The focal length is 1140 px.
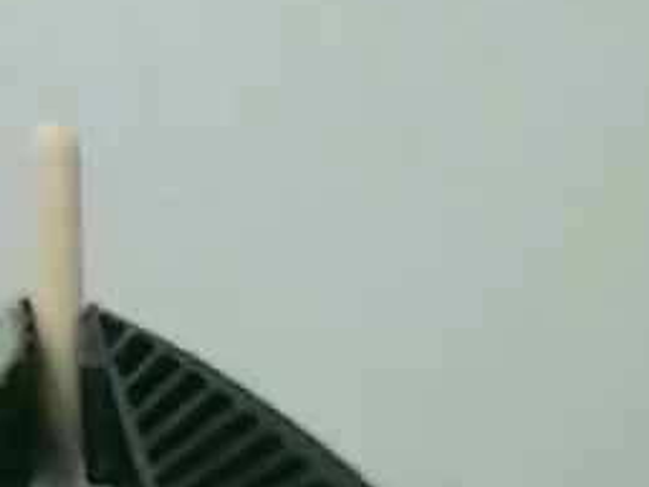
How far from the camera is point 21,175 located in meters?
0.562

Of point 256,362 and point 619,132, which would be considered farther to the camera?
point 256,362

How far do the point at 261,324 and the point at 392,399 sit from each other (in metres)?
0.068

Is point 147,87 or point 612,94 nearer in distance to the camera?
point 612,94

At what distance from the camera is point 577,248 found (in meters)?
0.496

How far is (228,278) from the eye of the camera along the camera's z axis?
54.4cm

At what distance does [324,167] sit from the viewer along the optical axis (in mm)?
521

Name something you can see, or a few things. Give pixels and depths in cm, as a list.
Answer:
- wall [488, 23]: 48.7 cm

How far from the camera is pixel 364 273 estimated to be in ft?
1.724

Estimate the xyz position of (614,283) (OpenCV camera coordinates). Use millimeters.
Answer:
(117, 15, 495)

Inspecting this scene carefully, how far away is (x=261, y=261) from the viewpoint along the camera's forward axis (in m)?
0.538

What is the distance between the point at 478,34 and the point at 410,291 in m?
0.117

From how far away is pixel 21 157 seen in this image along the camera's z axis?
22.06 inches

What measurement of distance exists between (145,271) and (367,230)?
11.3 cm

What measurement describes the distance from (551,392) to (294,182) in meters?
0.141

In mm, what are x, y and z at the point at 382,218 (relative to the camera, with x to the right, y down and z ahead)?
(26, -11, 517)

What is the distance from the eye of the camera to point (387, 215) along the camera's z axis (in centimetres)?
51.7
